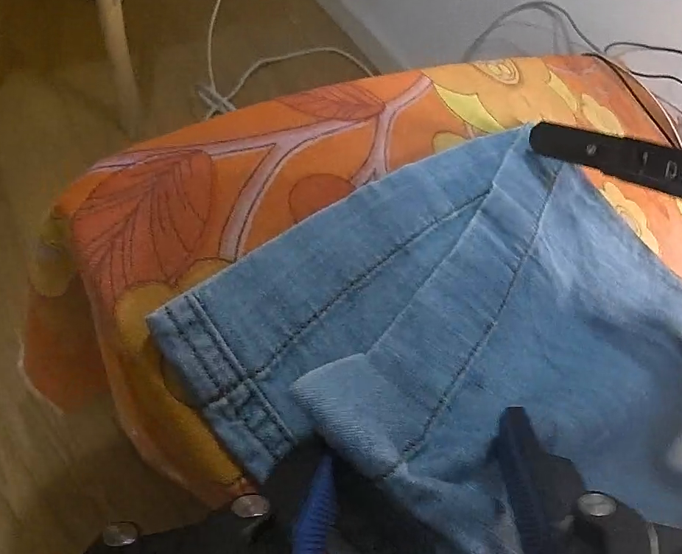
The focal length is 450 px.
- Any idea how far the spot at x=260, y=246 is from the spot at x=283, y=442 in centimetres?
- 6.1 cm
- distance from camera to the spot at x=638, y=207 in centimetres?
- 26.9 cm
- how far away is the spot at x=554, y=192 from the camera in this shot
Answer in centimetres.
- 19.7 cm
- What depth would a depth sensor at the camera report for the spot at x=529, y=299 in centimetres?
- 15.4 cm
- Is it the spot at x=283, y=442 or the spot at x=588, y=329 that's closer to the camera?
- the spot at x=283, y=442
